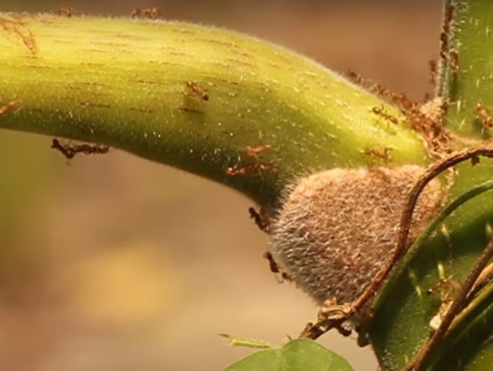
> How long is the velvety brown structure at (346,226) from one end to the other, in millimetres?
19 millimetres
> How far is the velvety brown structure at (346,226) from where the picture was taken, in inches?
5.4 inches
